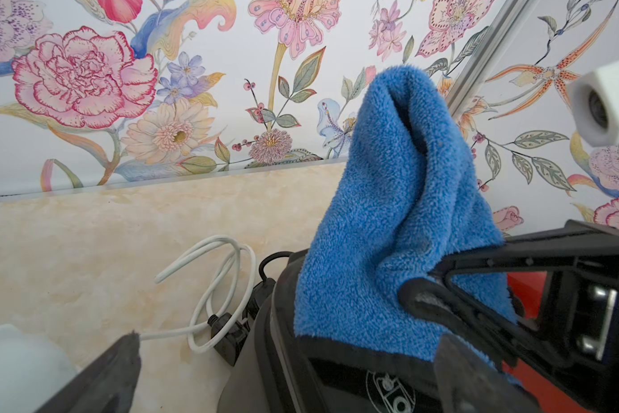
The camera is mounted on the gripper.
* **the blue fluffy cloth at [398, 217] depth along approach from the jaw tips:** 0.051 m.
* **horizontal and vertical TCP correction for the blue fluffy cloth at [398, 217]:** Right by 0.049 m, then up by 0.014 m.
